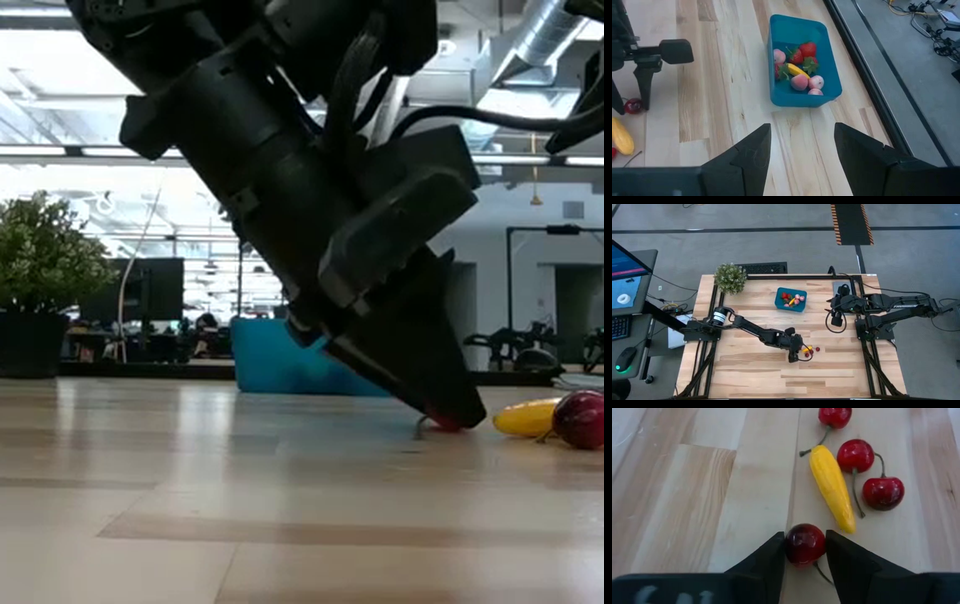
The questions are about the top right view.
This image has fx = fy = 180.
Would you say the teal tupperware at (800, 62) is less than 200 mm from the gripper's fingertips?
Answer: No.
